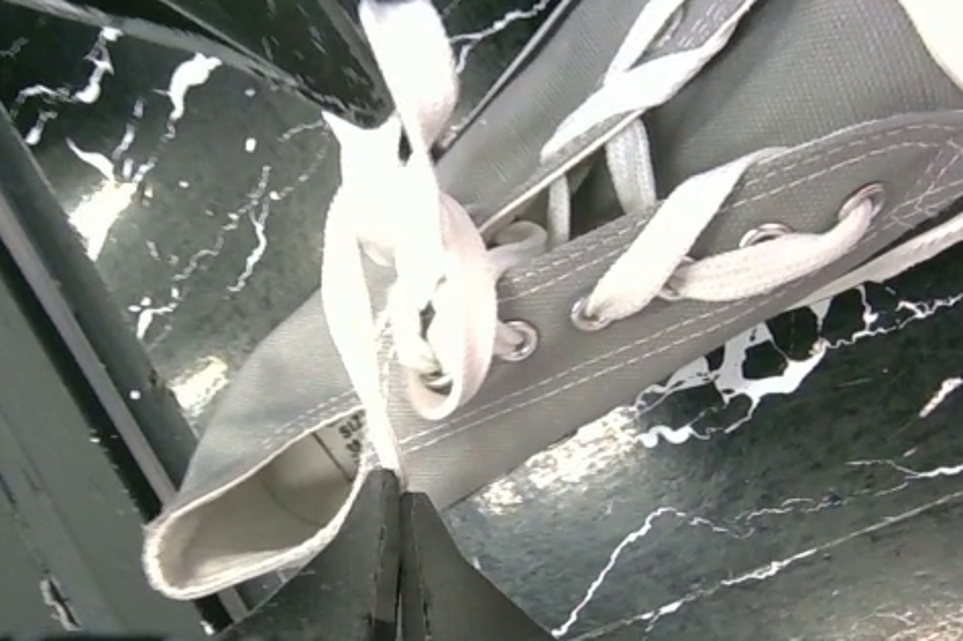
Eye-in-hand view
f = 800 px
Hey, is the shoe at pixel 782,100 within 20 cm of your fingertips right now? Yep.
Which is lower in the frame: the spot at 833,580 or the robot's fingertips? The spot at 833,580.
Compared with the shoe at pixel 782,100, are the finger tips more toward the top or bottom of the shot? Bottom.
